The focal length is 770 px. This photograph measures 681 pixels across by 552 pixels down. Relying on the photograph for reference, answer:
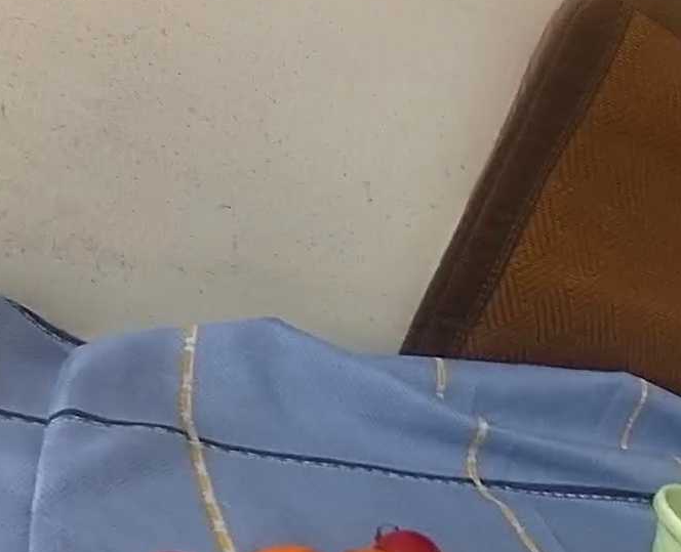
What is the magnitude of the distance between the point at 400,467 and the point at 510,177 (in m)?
0.165

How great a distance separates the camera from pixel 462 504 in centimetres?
35.1

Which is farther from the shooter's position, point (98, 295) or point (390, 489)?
point (98, 295)

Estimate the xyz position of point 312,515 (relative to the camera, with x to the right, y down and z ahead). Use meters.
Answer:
(-0.012, 0.096, 0.296)

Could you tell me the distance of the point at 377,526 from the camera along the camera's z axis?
1.005 feet

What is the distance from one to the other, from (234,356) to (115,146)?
0.399 ft

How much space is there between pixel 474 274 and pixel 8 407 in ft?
0.837

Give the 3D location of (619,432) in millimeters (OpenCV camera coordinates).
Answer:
(187, 99, 479)

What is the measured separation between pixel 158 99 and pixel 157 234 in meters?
0.071

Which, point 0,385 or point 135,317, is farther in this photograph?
point 135,317

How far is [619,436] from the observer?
1.574ft

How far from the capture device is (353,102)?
0.391 meters

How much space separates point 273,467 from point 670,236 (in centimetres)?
28.7

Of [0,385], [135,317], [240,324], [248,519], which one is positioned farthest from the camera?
[135,317]

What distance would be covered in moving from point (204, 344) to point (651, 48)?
11.17 inches

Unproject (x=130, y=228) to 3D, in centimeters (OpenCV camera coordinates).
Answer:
(-10.7, -2.7, 38.6)

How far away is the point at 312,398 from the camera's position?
372mm

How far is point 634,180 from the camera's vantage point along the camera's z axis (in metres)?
0.424

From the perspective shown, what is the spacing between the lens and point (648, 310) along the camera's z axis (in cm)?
46.7

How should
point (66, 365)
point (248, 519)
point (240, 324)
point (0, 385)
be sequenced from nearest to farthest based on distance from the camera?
point (248, 519)
point (0, 385)
point (66, 365)
point (240, 324)

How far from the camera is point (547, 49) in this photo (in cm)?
37.5

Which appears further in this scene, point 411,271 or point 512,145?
point 411,271

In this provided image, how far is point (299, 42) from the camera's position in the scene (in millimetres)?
372
